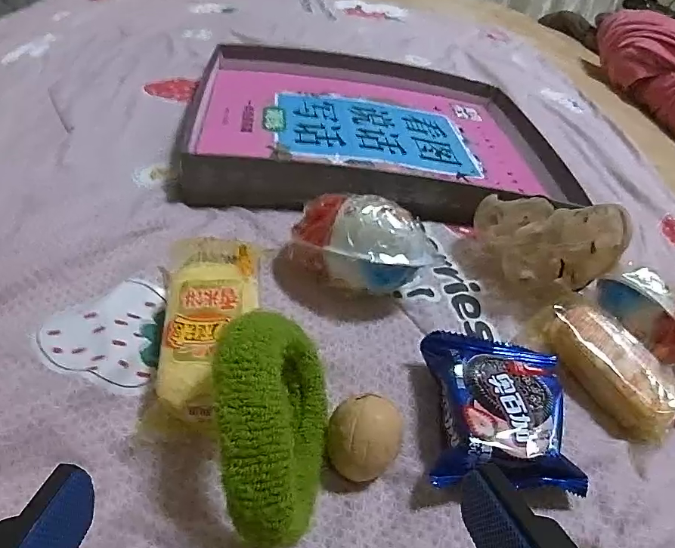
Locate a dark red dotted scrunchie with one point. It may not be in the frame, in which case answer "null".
null

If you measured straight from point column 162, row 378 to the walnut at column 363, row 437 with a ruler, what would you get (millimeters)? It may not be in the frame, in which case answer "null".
77

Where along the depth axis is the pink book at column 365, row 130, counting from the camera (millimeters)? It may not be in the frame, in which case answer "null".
385

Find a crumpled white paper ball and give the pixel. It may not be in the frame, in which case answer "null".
null

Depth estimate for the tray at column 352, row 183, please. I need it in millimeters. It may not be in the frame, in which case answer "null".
293

